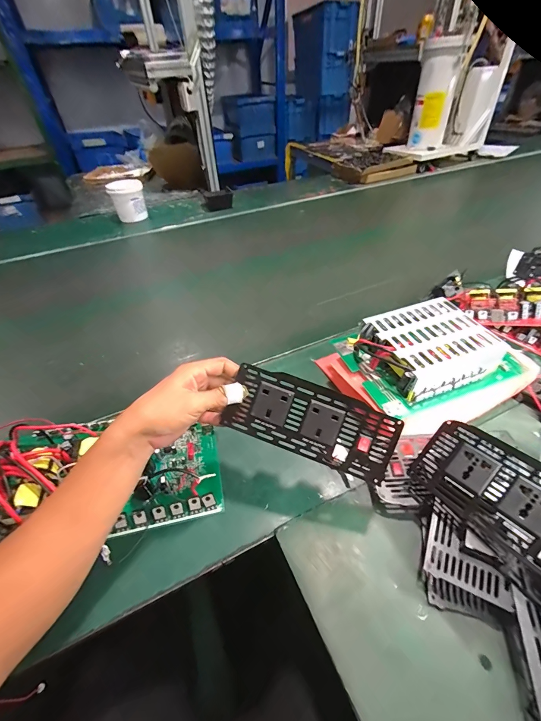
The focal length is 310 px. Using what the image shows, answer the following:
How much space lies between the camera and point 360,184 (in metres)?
1.38

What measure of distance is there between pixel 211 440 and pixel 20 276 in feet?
3.19

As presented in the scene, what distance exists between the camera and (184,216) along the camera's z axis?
50.39 inches

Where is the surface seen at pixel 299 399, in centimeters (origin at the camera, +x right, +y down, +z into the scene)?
(3.3, 4.4, 35.3)

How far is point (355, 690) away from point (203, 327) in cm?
58.0

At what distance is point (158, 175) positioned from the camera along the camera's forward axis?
1.56 metres

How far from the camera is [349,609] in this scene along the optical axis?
0.34 m

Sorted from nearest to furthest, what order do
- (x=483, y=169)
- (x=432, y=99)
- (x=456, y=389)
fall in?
(x=456, y=389) < (x=432, y=99) < (x=483, y=169)

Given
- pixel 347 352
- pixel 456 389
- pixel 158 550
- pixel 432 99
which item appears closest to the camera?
pixel 158 550

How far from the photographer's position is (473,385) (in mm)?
467

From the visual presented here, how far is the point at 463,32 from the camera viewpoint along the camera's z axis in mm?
1221

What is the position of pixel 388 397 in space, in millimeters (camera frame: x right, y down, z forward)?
(175, 54, 459)

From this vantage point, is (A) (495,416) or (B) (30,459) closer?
(B) (30,459)

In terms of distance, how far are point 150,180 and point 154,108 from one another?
0.46 metres

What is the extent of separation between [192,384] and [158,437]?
6.5 cm

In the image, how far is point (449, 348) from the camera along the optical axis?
0.46 m

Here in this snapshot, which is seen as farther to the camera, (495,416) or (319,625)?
(495,416)

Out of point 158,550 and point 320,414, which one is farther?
point 158,550

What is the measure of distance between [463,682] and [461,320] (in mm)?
439

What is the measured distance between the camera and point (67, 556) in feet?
0.95

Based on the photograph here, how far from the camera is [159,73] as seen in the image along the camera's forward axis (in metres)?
1.10

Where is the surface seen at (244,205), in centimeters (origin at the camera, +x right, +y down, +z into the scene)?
(-10.6, -63.7, 128.4)

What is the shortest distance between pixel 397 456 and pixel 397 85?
2.31 metres
